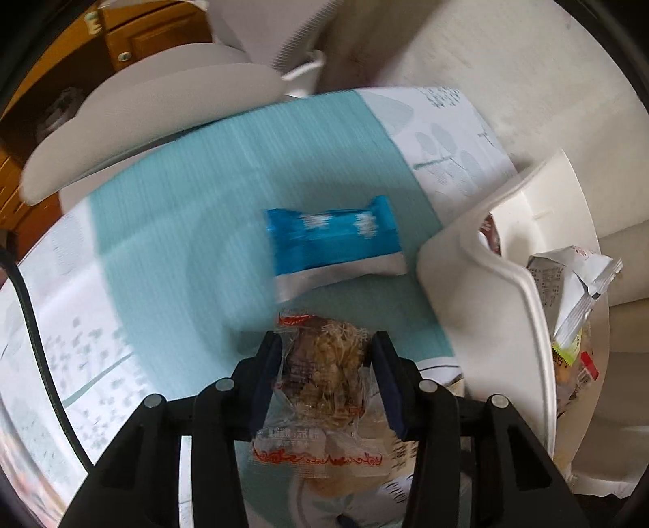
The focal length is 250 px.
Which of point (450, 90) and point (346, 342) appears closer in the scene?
point (346, 342)

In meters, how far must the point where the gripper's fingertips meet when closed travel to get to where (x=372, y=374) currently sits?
0.033

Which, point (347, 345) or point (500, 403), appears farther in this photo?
point (347, 345)

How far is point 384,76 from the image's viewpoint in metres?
0.312

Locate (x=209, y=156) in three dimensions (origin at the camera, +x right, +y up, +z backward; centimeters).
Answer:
(-7.4, 7.7, -13.6)

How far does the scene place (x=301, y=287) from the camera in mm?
134

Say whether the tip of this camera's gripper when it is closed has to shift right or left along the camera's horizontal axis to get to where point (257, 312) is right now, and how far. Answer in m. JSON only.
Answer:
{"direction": "left", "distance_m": 0.036}

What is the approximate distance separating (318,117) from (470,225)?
13.4 cm

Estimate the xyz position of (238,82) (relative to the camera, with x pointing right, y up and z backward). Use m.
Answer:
(-0.065, 0.147, -0.140)

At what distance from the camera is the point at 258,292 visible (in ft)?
0.444

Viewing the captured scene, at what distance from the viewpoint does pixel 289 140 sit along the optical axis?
15.3cm

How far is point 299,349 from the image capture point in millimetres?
109

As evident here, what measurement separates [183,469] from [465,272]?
7.94 inches

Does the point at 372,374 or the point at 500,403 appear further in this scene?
the point at 372,374

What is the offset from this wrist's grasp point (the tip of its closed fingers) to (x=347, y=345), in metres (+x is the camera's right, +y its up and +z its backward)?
(0.011, 0.003, 0.020)

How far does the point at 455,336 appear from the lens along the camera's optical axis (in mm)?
155

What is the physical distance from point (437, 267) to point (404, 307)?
0.120ft

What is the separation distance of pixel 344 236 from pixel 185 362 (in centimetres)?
11.3

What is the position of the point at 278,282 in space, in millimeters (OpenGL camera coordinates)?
(-25, -4, -135)

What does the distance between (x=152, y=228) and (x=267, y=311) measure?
0.086 metres

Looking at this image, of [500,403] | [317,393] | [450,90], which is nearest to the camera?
[500,403]

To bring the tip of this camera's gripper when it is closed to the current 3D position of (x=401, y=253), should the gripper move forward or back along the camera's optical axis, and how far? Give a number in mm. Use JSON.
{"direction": "forward", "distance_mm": 24}

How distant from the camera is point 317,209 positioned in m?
0.152

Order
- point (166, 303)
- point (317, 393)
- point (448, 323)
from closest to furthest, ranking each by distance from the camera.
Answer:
1. point (317, 393)
2. point (166, 303)
3. point (448, 323)

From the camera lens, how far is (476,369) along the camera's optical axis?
5.79 inches

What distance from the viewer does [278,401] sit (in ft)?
0.390
